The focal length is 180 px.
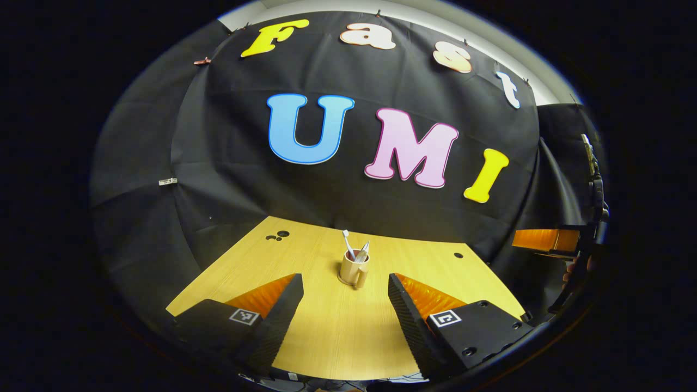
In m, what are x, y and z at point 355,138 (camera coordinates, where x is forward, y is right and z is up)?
(0.623, 0.026, 0.267)

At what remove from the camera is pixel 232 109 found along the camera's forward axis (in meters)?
0.55

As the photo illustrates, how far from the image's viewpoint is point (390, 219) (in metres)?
0.76

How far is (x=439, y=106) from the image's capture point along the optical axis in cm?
52.7

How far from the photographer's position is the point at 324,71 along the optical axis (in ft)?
1.64

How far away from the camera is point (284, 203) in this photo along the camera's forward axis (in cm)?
77.4

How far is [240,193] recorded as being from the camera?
721mm

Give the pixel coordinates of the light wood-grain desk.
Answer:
(337, 337)

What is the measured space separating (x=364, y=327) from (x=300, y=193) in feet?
2.07

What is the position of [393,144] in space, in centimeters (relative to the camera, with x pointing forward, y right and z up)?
(62.1, 17.4, 24.3)

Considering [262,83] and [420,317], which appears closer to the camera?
[420,317]

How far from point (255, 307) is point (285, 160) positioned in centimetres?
67.1

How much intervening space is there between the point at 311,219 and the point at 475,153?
0.84 metres

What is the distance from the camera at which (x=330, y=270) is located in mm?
543

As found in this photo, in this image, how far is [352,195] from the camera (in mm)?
721

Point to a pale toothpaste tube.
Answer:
(364, 251)

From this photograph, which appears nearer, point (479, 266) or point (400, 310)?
point (400, 310)

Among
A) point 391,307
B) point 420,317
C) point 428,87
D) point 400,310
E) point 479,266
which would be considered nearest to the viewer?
point 420,317

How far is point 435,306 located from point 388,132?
25.39 inches
